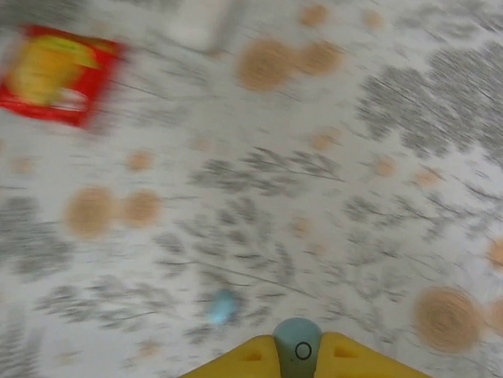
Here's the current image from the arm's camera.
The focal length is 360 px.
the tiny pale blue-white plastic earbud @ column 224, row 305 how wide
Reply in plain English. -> The true width of the tiny pale blue-white plastic earbud @ column 224, row 305 is 1.8 cm.
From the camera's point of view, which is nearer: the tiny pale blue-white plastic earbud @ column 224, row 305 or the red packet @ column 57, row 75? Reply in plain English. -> Out of the tiny pale blue-white plastic earbud @ column 224, row 305 and the red packet @ column 57, row 75, closest to the camera is the tiny pale blue-white plastic earbud.
